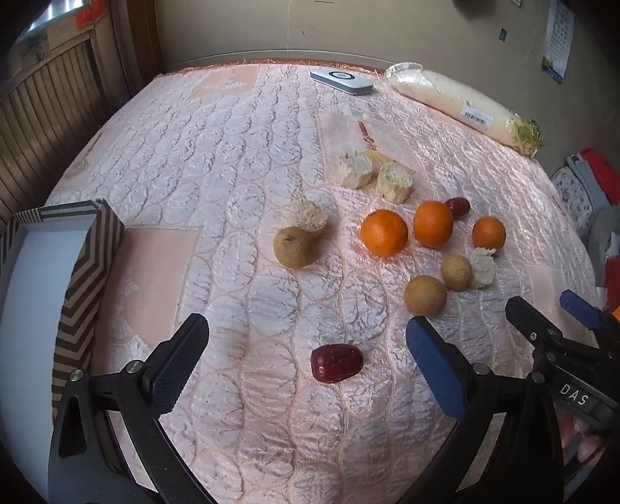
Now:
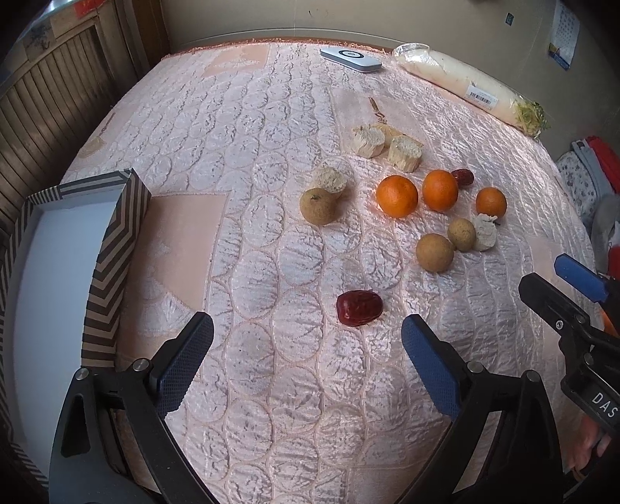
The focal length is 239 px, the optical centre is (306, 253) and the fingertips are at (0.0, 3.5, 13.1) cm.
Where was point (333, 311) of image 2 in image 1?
[308, 365]
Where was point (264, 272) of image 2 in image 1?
[234, 320]
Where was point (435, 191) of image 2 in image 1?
[427, 226]
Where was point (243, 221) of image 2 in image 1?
[213, 261]
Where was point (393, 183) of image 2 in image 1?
[379, 220]
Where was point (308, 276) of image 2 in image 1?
[281, 325]
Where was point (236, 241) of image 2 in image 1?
[205, 284]
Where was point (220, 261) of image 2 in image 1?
[188, 305]
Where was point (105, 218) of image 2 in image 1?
[76, 252]
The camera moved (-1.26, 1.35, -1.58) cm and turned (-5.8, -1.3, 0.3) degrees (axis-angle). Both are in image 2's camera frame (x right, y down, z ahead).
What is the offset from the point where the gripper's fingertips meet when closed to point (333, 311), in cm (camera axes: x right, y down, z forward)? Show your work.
Same point in image 1: (308, 365)
Lens distortion: too large to triangulate
Depth ≈ 14.4 cm
Right of the camera = (x - centre x) * depth / focal length = (333 - 306) * 14.4 / 239 = 1.6 cm
Down from the camera = (y - centre y) * depth / focal length = (311 - 253) * 14.4 / 239 = 3.5 cm
From the fingertips = (right, down, depth) - fingertips = (1.6, 3.5, 14.4) - (0.0, 3.5, 13.1) = (1.6, 0.0, 1.3) cm
Between the fingers? maybe
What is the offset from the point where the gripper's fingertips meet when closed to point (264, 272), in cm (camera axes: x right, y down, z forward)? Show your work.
Same point in image 1: (234, 320)
Lens distortion: too large to triangulate
Depth ≈ 15.2 cm
Right of the camera = (x - centre x) * depth / focal length = (264 - 306) * 15.2 / 239 = -2.7 cm
Down from the camera = (y - centre y) * depth / focal length = (272 - 253) * 15.2 / 239 = 1.2 cm
From the fingertips = (right, down, depth) - fingertips = (-2.7, 1.2, 15.2) - (0.0, 3.5, 13.1) = (-2.7, -2.3, 2.1) cm
Between the fingers? no
